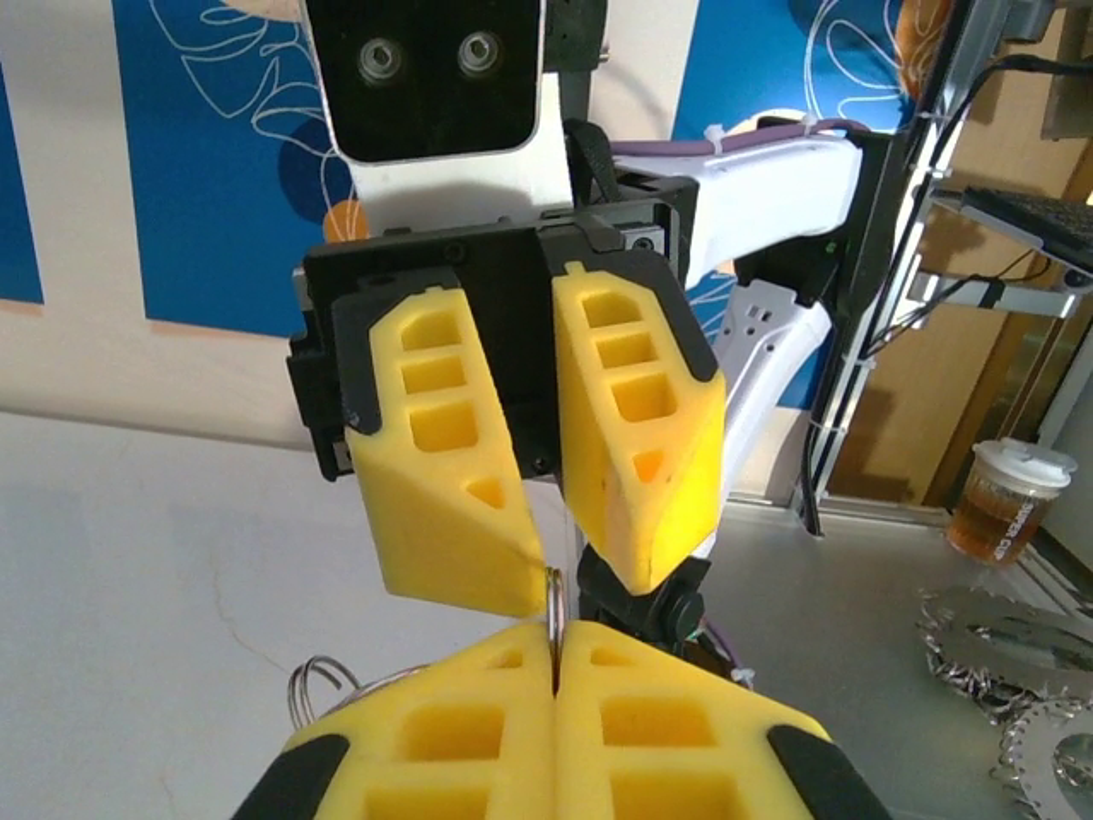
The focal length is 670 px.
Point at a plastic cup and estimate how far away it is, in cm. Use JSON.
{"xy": [1015, 479], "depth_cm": 72.2}
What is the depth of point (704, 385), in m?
0.118
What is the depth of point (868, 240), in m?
0.420
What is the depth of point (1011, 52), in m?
0.642
